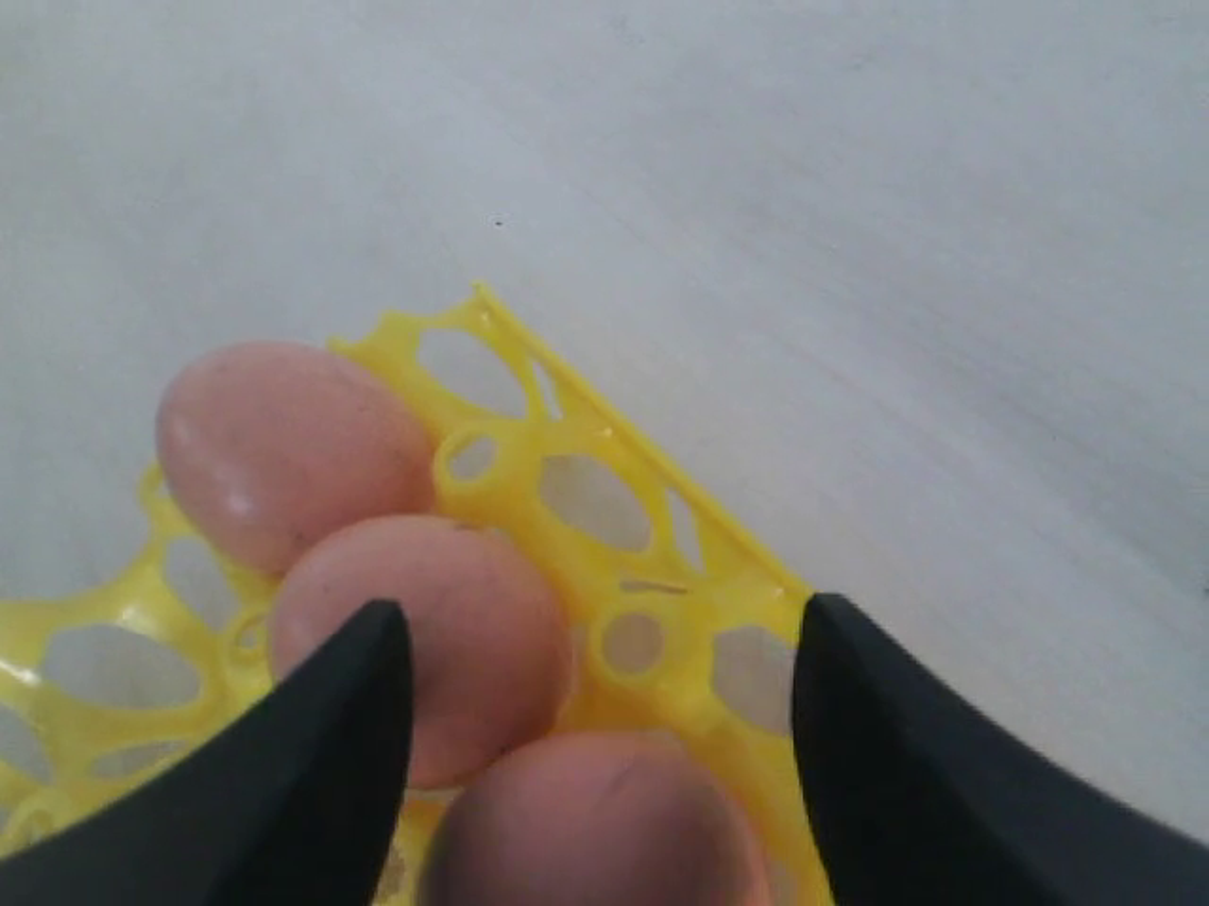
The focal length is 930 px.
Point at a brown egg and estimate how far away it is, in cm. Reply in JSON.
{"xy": [288, 444], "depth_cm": 16.4}
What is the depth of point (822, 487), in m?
0.195
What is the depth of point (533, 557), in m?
0.170
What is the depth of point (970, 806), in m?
0.072
